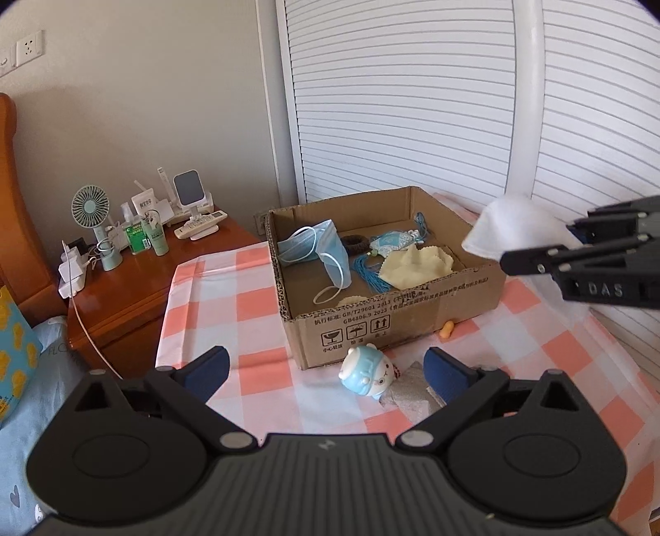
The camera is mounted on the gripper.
Work out how far the spot @ (x=390, y=243) is from the camera's viewpoint. I need it in inches.
Answer: It's 16.6 in away.
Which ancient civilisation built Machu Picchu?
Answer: The Inca
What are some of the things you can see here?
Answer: Cardboard box, face mask, cloths, blue cord, small figurine, checked tablecloth, fan, nightstand
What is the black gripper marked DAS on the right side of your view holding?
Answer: It is holding a white cloth.
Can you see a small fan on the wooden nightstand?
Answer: Yes, there is a small fan on the nightstand.
What's the range from the camera to the pink-checked tablecloth @ (x=215, y=297), in inches?
Answer: Its depth is about 16.3 in.
Estimate how far from the lens the grey cloth @ (x=408, y=390) is. I need it in inches.
Answer: Estimated at 9.8 in.
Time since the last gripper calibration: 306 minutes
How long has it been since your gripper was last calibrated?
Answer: It has been 306 minutes since the last gripper calibration.
